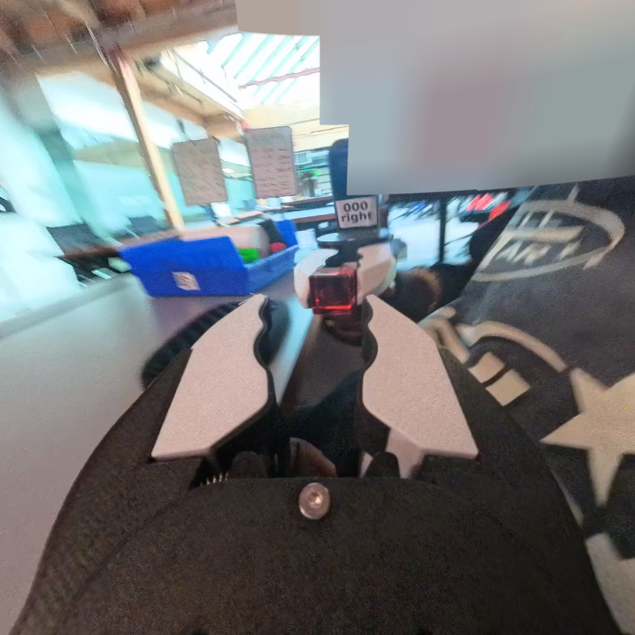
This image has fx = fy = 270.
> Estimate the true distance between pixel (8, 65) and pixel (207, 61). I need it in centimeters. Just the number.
286.8
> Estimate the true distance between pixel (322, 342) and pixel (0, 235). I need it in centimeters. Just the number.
580.2
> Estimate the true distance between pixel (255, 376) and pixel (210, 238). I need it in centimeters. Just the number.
39.2
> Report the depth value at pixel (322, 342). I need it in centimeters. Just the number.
28.3
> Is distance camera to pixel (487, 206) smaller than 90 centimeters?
no
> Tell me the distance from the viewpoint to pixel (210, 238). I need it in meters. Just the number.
0.416
